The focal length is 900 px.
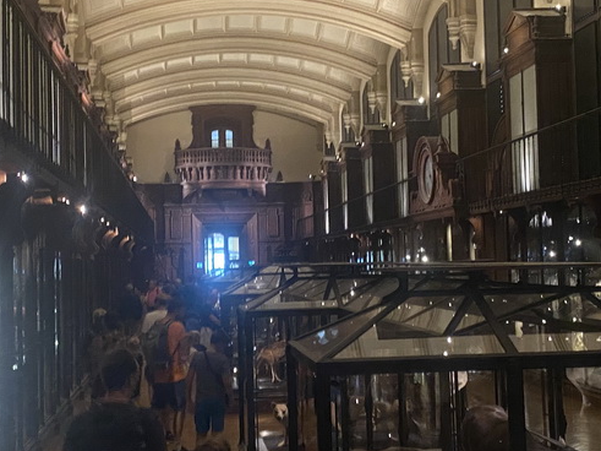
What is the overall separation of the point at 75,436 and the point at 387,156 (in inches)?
873

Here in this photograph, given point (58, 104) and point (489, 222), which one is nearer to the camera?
point (58, 104)

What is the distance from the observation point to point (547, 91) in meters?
14.8

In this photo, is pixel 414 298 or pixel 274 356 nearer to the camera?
pixel 414 298

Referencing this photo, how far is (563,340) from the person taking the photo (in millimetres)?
3852

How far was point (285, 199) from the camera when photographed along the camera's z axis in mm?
38210

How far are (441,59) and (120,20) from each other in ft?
27.4

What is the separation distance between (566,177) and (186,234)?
24.8 m

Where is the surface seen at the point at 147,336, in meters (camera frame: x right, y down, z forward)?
(-1.75, 1.27, 10.38)

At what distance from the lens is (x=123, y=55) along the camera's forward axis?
2807 centimetres

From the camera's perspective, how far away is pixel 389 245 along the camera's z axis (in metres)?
23.6

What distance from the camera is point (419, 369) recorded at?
11.9 ft

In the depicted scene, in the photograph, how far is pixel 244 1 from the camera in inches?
939

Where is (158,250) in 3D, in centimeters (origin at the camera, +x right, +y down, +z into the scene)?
(-582, 102, 3707)

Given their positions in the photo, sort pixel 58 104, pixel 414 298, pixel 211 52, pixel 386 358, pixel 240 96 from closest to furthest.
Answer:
pixel 386 358 < pixel 414 298 < pixel 58 104 < pixel 211 52 < pixel 240 96

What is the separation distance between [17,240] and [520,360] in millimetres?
4829

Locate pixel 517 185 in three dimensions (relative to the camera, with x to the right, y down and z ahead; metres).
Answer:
(3.86, -0.71, 16.04)

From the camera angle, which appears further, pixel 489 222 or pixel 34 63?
pixel 489 222

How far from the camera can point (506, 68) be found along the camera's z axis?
1659 cm

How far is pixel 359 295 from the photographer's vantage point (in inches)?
217

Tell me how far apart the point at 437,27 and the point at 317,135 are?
643 inches

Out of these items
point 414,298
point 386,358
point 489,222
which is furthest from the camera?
point 489,222

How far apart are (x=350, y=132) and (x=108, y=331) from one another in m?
22.7
